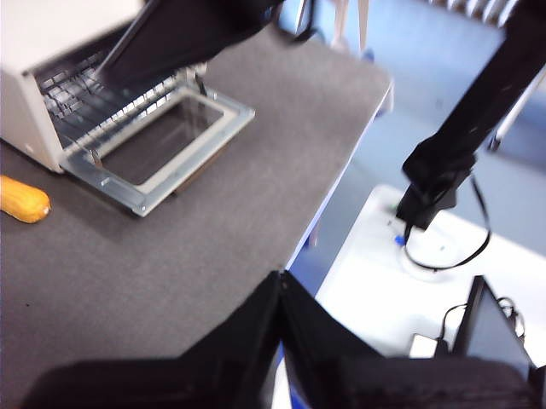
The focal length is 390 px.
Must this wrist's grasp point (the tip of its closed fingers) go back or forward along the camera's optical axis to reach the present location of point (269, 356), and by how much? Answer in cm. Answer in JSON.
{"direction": "back", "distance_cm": 2.4}

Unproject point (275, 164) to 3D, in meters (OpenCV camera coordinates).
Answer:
(-0.008, -0.074, 0.699)

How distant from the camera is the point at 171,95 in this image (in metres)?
0.731

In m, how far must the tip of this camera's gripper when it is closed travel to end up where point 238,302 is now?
0.421

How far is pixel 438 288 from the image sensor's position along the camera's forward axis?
582 mm

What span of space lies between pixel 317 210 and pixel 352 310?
0.587ft

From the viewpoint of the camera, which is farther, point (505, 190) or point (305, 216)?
point (505, 190)

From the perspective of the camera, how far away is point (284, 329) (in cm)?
11.0

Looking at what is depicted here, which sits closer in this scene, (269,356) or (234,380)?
(234,380)

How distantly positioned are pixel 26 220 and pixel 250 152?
36.1 cm

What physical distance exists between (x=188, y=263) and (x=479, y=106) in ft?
1.414

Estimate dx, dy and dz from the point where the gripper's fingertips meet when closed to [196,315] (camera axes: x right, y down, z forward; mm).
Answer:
(-109, 115, 384)

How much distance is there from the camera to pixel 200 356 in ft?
0.259

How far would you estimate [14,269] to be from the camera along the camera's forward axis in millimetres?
510

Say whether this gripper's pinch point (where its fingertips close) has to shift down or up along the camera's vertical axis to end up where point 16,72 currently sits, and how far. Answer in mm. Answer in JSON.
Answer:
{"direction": "up", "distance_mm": 184}

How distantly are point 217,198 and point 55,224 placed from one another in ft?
0.777

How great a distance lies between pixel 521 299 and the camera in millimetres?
586

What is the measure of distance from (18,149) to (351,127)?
1.959 feet

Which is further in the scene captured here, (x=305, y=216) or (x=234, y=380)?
(x=305, y=216)

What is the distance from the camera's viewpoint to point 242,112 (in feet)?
2.323

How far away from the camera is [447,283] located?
23.18 inches

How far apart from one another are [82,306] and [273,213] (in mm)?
299

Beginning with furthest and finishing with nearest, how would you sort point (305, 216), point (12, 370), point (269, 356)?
point (305, 216)
point (12, 370)
point (269, 356)

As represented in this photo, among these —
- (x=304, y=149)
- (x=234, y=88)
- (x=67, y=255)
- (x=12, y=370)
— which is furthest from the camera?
(x=234, y=88)

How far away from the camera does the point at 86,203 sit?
0.589 meters

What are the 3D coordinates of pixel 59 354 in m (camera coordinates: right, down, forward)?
(-0.258, 0.176, 0.455)

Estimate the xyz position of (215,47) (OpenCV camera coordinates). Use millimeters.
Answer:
(-37, -92, 227)
